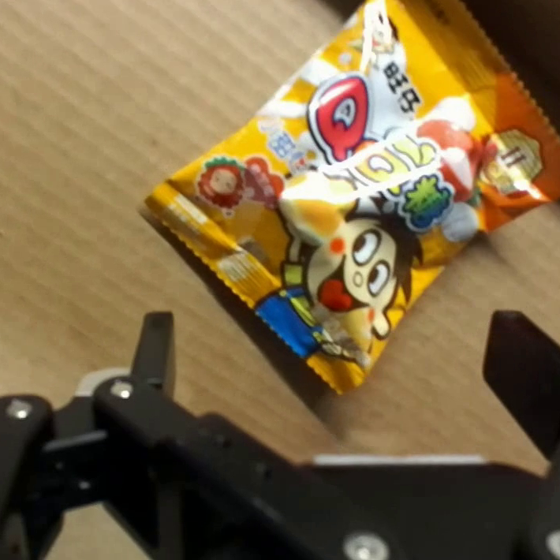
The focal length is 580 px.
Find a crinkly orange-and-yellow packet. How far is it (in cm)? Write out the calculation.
Position in the image: (400, 151)
Edges: (243, 299), (505, 63)
Size in the image = sqrt((505 - 243)**2 + (299 - 63)**2) = 353 px
Real size ~ 11.4 cm
Depth = focal length * real size / size in the image = 580 * 11.4 / 353 = 18.7 cm
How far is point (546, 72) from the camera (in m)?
0.20
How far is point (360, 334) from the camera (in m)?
0.19
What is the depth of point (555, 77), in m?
0.20
